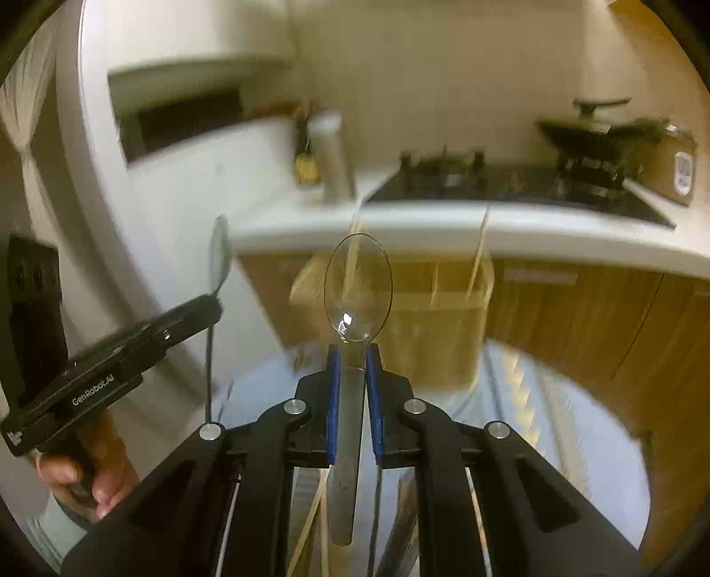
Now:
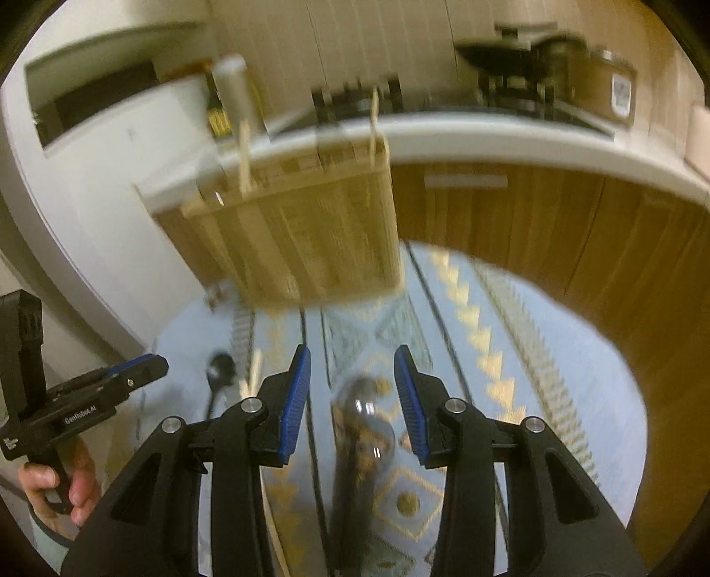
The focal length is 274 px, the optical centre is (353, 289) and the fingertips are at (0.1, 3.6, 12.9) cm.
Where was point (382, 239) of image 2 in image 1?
[470, 353]
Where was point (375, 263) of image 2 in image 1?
[459, 367]
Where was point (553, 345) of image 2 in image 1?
[588, 448]
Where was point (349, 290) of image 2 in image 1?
[431, 382]
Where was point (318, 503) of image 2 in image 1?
[371, 556]
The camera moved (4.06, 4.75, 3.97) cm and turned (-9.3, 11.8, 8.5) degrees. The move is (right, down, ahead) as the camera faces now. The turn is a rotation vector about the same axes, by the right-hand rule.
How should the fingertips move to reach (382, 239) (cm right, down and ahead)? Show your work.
In image 1: (470, 353)
Lens distortion: too large to triangulate
Estimated depth ≈ 22.9 cm
Right of the camera = (x - centre x) * depth / focal length = (382 - 353) * 22.9 / 274 = 2.4 cm
Down from the camera = (y - centre y) * depth / focal length = (239 - 289) * 22.9 / 274 = -4.2 cm
Offset = (right, down, depth) - fingertips = (2.4, -4.2, 22.9) - (0.1, 3.6, 12.9) = (2.3, -7.8, 10.0) cm
Would the fingertips close on that exact spot? no
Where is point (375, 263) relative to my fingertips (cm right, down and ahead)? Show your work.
In image 1: (459, 367)
Lens distortion: too large to triangulate
Estimated depth ≈ 25.0 cm
Right of the camera = (x - centre x) * depth / focal length = (375 - 353) * 25.0 / 274 = 2.0 cm
Down from the camera = (y - centre y) * depth / focal length = (263 - 289) * 25.0 / 274 = -2.4 cm
Offset = (right, down, depth) - fingertips = (2.0, -2.4, 25.0) - (0.1, 3.6, 12.9) = (1.9, -6.0, 12.1) cm
Would the fingertips close on that exact spot? no
